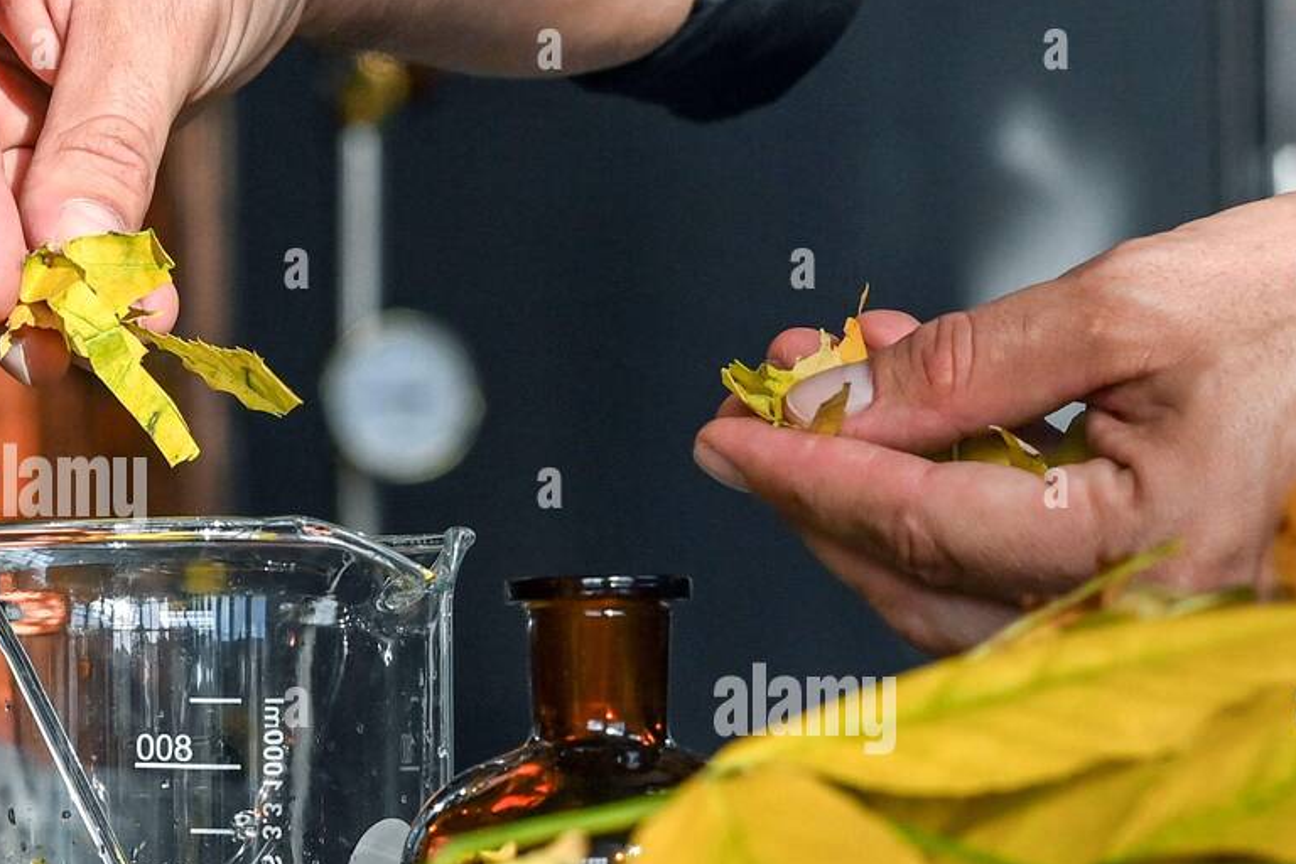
### Hey, how wide's the torn leaf piece seen at 118,334? Give it in millimetres. A rough figure will do.
27 millimeters.

### How much distance separates the camera from the torn leaf piece seen at 118,334? Give it in millimetres. A rough figure will do.
631 millimeters.

